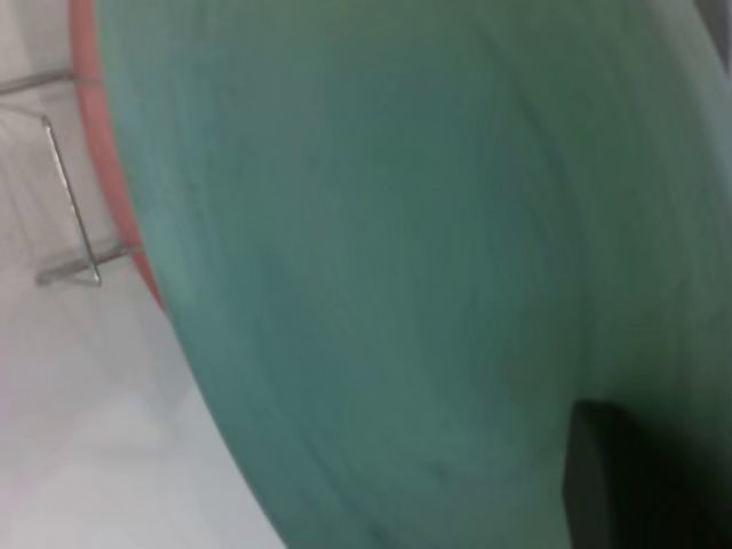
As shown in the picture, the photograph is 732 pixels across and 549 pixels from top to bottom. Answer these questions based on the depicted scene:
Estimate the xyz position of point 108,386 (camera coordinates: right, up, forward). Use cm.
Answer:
(-13.3, -5.6, 36.9)

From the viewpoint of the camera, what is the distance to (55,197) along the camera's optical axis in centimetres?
34.4

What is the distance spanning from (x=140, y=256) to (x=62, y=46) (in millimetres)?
107

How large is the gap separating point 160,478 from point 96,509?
36mm

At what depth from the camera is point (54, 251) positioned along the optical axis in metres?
0.346

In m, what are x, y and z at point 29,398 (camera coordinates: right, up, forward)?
(-0.164, -0.059, 0.347)

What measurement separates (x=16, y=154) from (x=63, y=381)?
11.4 centimetres

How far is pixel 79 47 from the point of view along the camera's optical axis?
32.7 centimetres

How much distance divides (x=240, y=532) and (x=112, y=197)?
0.216 m

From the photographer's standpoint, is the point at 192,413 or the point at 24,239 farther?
the point at 192,413

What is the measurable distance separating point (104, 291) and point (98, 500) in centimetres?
11.3

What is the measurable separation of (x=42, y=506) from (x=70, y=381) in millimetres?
65

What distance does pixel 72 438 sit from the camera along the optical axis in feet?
1.188

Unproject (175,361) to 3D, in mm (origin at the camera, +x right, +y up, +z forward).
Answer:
(-103, -46, 389)

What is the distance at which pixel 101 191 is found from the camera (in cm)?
35.6

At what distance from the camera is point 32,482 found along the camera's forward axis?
1.158 ft

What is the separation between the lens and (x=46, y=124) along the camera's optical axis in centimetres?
33.6

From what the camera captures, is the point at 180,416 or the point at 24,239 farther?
the point at 180,416

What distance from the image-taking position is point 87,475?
1.210ft

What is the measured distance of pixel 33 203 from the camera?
1.110 feet
